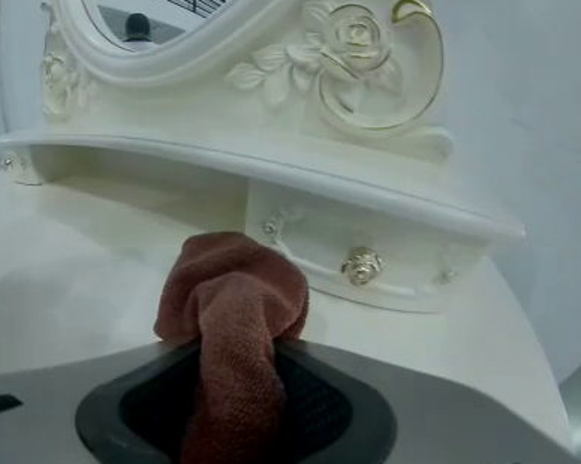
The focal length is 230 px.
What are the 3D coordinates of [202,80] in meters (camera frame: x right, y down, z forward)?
(-0.093, -0.177, 0.217)

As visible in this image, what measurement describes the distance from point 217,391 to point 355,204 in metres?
0.10

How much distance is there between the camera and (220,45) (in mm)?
186

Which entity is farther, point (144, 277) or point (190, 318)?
point (144, 277)

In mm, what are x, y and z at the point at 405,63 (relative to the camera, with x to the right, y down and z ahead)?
(113, -151, 177)

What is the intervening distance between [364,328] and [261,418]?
99 millimetres

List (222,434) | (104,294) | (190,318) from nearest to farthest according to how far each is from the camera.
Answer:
(222,434) < (190,318) < (104,294)

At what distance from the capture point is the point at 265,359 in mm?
86

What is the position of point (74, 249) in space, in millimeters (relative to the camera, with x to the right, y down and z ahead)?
(-198, 18, 151)

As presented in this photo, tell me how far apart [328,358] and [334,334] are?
0.205 feet

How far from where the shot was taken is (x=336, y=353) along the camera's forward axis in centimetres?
9.1

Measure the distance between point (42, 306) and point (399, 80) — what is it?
13.91 inches

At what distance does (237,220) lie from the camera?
23.4cm

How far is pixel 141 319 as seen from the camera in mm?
121

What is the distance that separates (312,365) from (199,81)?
0.938 feet

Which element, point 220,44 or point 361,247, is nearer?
point 361,247

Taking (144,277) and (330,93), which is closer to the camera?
(144,277)

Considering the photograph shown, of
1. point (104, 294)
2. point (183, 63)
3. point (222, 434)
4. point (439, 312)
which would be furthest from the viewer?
point (183, 63)

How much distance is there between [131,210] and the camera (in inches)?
8.65

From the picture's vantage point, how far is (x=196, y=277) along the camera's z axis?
105 millimetres

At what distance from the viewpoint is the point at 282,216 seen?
0.497ft

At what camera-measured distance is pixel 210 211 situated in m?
0.24
